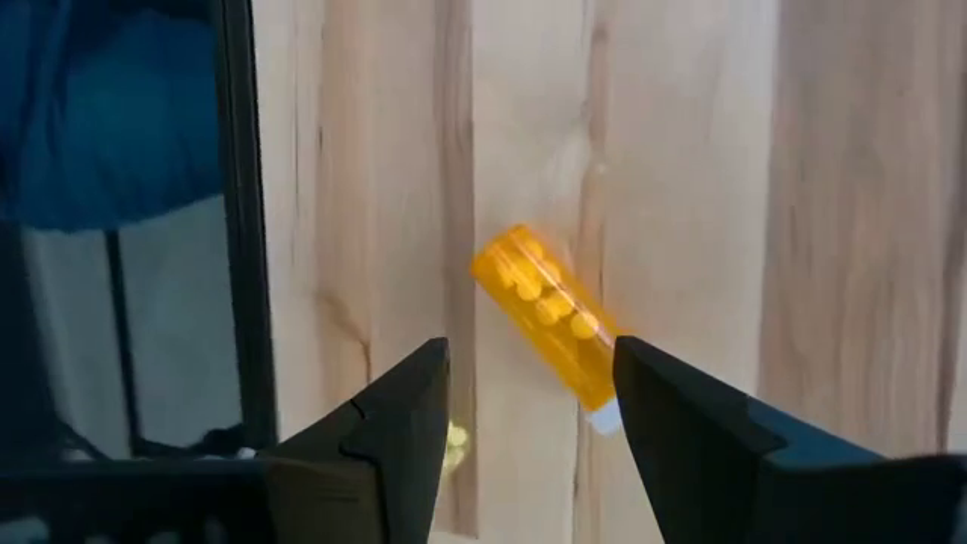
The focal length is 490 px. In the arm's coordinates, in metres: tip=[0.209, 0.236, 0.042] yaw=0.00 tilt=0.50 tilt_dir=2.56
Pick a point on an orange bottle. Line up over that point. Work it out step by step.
Orange bottle: at (547, 316)
Spot straight below the gripper: (582, 326)
Gap right in the picture ≈ -0.010 m
Gap up in the picture ≈ 0.002 m
Picture right, in the arm's axes = (cos(yaw), sin(yaw)) = (cos(0.00), sin(0.00)) = (1.000, 0.000)
Picture up, in the arm's axes = (-sin(yaw), cos(yaw)) = (0.000, 1.000)
Move = gap right × picture right + gap up × picture up = -0.010 × (1.000, 0.000) + 0.002 × (0.000, 1.000) = (-0.010, 0.002) m
Target = tip + move = (0.209, 0.236) + (-0.010, 0.002) = (0.199, 0.238) m
Distance to move = √((-0.010)² + 0.002²) = 0.010 m
Already lined up (within 0.02 m)? 0.010 < 0.02, so yes
